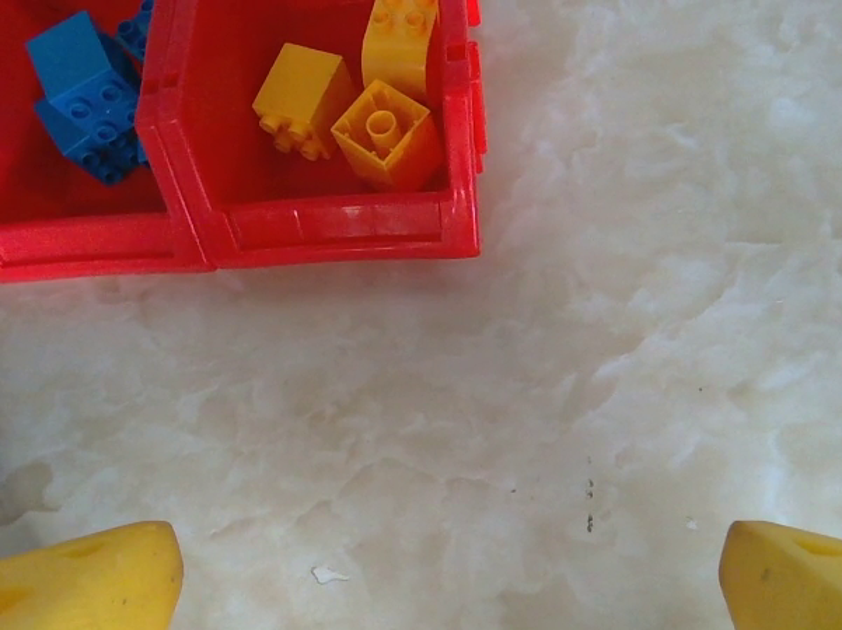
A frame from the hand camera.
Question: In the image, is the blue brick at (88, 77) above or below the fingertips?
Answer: above

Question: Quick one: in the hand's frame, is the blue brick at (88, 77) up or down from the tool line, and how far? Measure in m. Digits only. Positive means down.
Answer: -0.073

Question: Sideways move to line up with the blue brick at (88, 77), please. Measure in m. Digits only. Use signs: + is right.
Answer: -0.157

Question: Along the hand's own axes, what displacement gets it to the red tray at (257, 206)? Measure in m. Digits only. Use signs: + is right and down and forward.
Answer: [-0.080, -0.023, 0.164]

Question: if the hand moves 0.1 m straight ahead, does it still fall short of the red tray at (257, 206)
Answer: yes

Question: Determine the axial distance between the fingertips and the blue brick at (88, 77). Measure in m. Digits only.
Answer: 0.196

